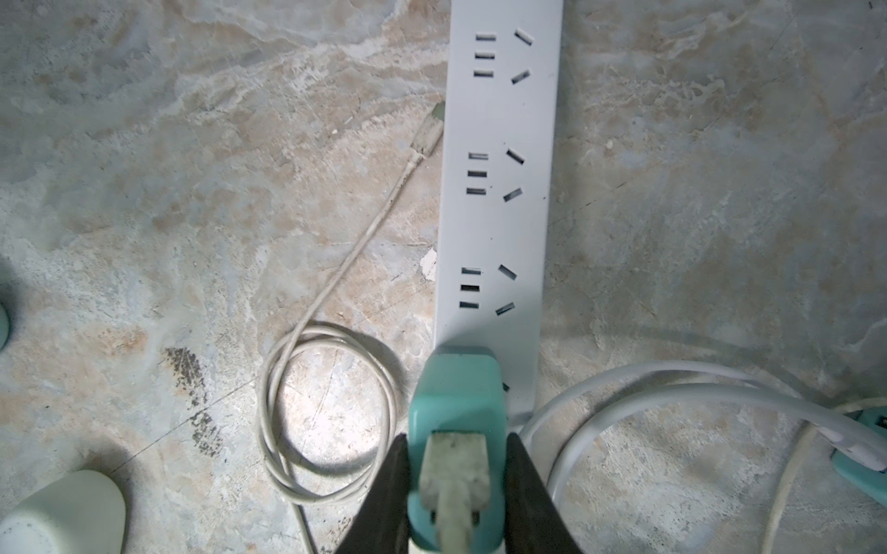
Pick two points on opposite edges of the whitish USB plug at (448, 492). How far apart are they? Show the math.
Actual span ≈ 1.5 cm
Edges: (418, 492), (490, 492)
Span in the image = 490 - 418 = 72 px
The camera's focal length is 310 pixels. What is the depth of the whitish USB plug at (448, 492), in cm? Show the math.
Depth = focal length · actual span / span in the image = 310 · 1.5 / 72 = 6.5 cm
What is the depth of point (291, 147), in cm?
15.4
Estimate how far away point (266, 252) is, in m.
0.156
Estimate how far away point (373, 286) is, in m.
0.156
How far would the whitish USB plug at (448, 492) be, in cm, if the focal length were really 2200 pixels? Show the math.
Depth = focal length · actual span / span in the image = 2200 · 1.5 / 72 = 45.8 cm
